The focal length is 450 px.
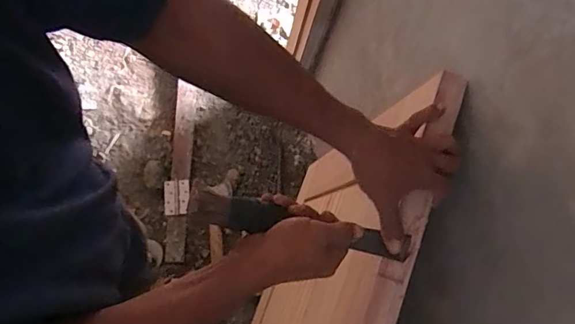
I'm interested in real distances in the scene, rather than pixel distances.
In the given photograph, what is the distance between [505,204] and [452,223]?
0.399ft

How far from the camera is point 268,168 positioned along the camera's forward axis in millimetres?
1453

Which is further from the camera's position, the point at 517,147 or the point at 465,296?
the point at 465,296

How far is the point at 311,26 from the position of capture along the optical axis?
39.94 inches

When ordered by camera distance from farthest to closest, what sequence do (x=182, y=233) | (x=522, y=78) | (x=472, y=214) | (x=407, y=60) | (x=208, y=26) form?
(x=182, y=233)
(x=407, y=60)
(x=472, y=214)
(x=522, y=78)
(x=208, y=26)

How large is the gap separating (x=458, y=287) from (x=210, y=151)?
97.1 centimetres

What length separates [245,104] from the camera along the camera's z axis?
436mm

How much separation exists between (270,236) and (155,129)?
1080 millimetres

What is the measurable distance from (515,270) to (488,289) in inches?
2.66

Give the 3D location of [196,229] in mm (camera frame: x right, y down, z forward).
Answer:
(-272, 202, 1353)

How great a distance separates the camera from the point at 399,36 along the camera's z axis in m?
0.73

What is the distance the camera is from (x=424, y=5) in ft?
2.17

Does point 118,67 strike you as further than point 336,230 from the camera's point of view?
Yes

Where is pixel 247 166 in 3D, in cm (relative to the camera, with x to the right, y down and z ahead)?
(-12.8, 1.6, 145.0)

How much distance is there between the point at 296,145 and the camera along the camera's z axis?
4.816 ft

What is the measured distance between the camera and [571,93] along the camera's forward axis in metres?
0.41

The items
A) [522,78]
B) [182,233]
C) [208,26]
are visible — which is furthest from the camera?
[182,233]

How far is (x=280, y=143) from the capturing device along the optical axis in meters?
1.47

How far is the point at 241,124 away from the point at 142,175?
1.148 feet

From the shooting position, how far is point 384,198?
489mm

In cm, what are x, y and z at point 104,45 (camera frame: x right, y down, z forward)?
(-60.4, -38.3, 150.0)

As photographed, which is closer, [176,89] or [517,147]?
[517,147]

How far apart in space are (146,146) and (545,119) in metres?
1.21
